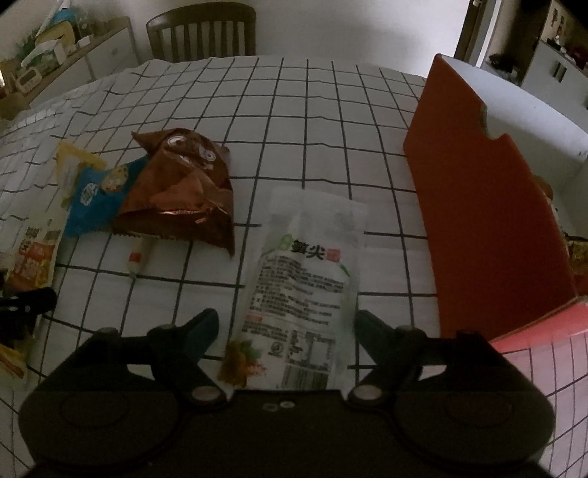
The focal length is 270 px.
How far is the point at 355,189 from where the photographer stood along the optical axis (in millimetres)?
213

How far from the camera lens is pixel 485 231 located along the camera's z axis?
0.119m

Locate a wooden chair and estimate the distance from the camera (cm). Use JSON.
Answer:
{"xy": [202, 29], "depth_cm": 70.8}

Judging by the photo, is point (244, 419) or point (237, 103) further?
point (237, 103)

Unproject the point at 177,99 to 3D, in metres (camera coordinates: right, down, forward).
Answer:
(-0.140, -0.190, 0.286)

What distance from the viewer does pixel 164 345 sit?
0.079 m

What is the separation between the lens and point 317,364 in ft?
0.480

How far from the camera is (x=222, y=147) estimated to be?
0.722ft

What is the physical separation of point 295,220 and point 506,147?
0.482 ft

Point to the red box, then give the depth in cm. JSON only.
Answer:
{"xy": [488, 205], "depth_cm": 11.6}

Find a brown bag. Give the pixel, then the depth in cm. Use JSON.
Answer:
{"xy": [180, 191], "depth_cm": 15.2}

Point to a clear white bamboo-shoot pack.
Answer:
[304,287]

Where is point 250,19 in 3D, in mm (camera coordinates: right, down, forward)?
(-117, -713, 613)

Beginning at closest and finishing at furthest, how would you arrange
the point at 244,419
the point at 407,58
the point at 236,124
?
the point at 244,419 < the point at 236,124 < the point at 407,58

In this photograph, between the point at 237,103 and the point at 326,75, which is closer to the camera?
the point at 237,103

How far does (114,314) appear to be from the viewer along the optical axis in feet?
0.514

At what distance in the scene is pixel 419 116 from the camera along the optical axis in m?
0.200

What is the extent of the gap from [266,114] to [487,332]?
0.273 meters

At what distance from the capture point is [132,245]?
18.2 centimetres

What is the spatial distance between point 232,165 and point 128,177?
0.089 meters

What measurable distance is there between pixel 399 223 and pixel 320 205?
63 mm
